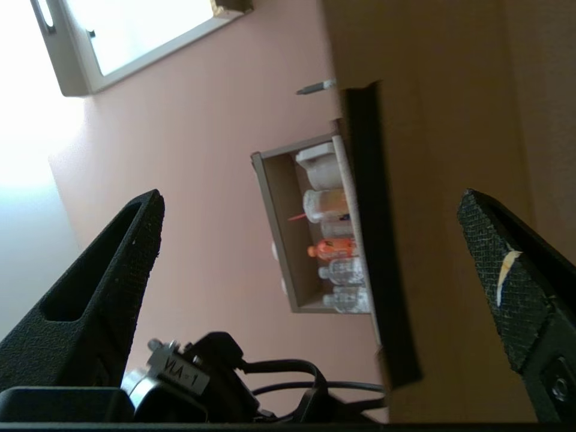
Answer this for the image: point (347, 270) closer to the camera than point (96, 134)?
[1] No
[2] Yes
2
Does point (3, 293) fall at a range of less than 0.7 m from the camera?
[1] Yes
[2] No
2
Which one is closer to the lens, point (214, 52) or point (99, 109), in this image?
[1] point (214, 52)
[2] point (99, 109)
1
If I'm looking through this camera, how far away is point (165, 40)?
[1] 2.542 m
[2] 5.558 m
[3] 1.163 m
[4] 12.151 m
3
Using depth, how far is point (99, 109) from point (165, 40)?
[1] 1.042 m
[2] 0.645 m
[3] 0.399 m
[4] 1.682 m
3
